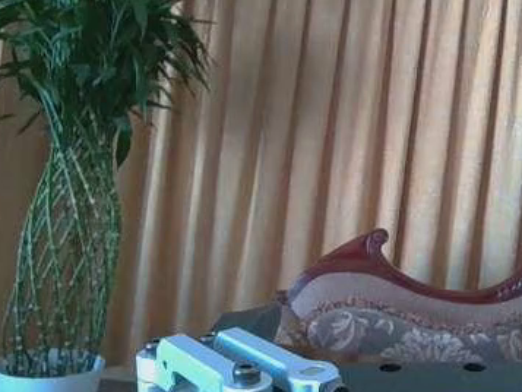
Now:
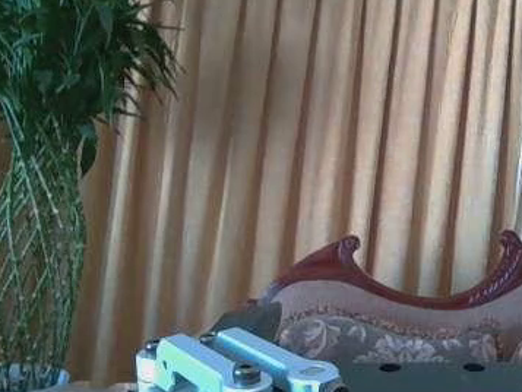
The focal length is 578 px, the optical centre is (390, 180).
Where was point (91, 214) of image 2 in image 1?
[126, 203]
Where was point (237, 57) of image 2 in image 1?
[268, 51]
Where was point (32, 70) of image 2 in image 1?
[71, 64]
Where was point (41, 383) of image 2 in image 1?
[78, 368]
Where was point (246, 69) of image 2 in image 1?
[276, 62]
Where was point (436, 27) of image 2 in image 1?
[466, 19]
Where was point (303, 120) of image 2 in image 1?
[332, 113]
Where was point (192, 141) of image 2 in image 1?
[223, 133]
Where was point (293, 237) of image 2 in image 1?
[322, 230]
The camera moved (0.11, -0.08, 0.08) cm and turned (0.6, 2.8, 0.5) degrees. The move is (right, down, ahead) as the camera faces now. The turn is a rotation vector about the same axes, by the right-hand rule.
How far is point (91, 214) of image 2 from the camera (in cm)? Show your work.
In image 1: (126, 203)
Lens distortion: small
Corrected for the turn = (126, 203) rotated by (-0.6, -2.8, -0.5) degrees = (91, 212)
Parallax in y = 212 - 214 = -2 px, too small to triangulate
Estimated depth ≈ 248.5 cm
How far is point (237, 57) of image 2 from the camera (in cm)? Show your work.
In image 1: (268, 51)
Lens distortion: small
Corrected for the turn = (268, 51) rotated by (-0.6, -2.8, -0.5) degrees = (237, 57)
Parallax in x = 237 - 237 = 0 px, too small to triangulate
Estimated depth ≈ 255.0 cm
